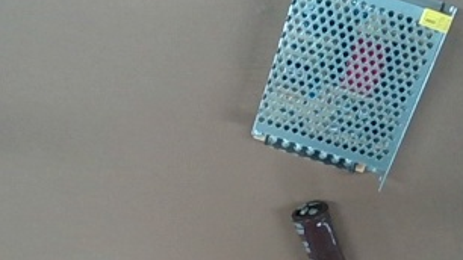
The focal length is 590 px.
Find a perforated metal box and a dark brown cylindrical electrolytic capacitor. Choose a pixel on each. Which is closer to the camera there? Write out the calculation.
Perforated metal box: at (359, 46), depth ≈ 38.3 cm
Dark brown cylindrical electrolytic capacitor: at (312, 219), depth ≈ 44.5 cm
Compare the depths: 38.3 < 44.5
Closer: perforated metal box
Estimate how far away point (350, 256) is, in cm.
47.5
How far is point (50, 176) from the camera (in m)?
0.478
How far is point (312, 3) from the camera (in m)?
0.373
